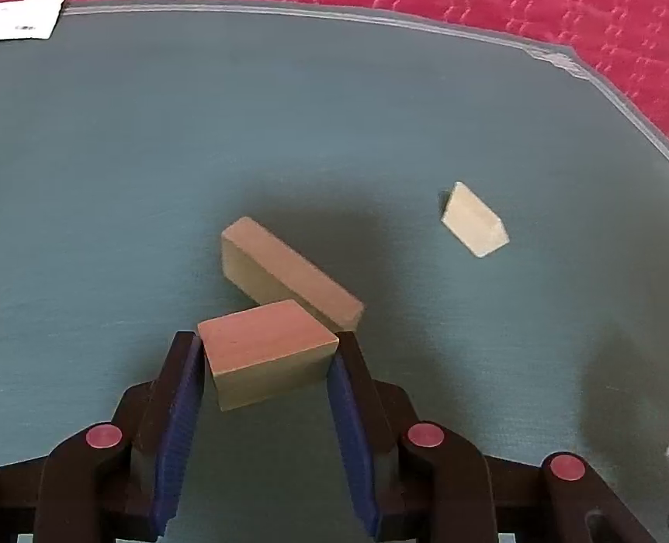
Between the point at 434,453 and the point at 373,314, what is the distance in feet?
0.397

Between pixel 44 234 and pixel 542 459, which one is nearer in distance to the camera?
pixel 542 459

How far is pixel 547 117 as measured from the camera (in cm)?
37.7

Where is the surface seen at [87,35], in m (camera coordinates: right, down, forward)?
(-0.206, -0.199, 0.330)

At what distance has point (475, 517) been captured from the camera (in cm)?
6.7

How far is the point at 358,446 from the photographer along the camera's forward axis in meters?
0.087

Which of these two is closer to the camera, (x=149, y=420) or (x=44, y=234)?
(x=149, y=420)

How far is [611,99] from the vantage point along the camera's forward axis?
464 mm

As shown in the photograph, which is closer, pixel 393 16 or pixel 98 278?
pixel 98 278

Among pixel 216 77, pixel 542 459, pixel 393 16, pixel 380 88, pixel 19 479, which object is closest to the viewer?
pixel 19 479

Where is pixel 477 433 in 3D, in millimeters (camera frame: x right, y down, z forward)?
(56, 63, 173)

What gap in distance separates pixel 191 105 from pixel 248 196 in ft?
0.314

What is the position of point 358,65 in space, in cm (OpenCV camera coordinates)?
(2.3, -16.5, 36.3)

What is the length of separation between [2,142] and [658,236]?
44.2 cm

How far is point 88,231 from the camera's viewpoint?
0.651 feet

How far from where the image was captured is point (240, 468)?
14.8 centimetres

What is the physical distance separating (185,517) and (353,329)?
0.085 meters

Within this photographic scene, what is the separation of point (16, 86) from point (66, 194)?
13.9 cm

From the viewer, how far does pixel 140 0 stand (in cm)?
39.8

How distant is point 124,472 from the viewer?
0.252 feet

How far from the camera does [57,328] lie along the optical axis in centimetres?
16.4

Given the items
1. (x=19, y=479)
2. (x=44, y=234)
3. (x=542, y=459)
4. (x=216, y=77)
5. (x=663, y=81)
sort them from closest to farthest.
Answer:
(x=19, y=479) < (x=542, y=459) < (x=44, y=234) < (x=216, y=77) < (x=663, y=81)

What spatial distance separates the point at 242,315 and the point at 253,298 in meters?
0.062
